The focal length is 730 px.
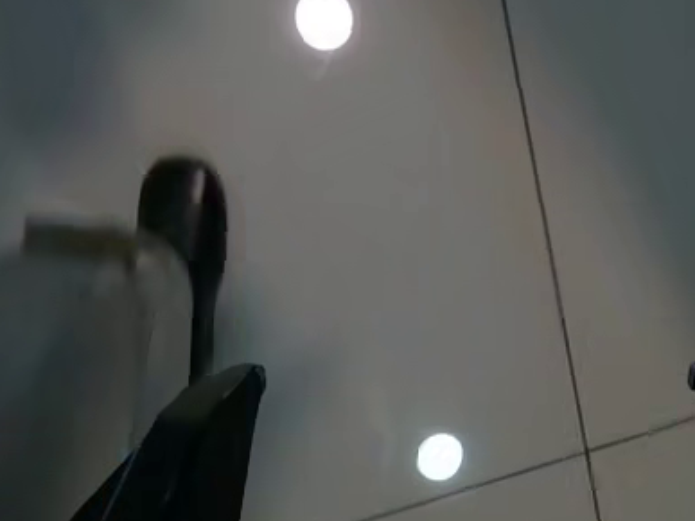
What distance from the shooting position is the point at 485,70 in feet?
2.12

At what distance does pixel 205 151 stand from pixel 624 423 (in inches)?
18.93

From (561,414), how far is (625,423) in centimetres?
7.5

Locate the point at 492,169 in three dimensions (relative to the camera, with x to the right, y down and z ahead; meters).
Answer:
(0.134, -0.083, 0.663)

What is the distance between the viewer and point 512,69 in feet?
2.12

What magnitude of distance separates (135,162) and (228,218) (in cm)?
8.6

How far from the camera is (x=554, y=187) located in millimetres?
671

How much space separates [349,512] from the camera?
27.02 inches

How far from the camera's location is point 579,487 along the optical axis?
712mm

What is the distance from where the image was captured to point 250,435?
107 millimetres

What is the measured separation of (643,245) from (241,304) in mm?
395

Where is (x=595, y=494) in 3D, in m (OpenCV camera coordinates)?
(0.253, 0.240, 0.716)

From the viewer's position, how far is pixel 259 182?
63.1cm

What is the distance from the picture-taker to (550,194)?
26.49 inches

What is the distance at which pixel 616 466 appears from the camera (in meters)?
0.72

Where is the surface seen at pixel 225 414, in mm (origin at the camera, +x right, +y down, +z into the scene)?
(-16, 20, 96)
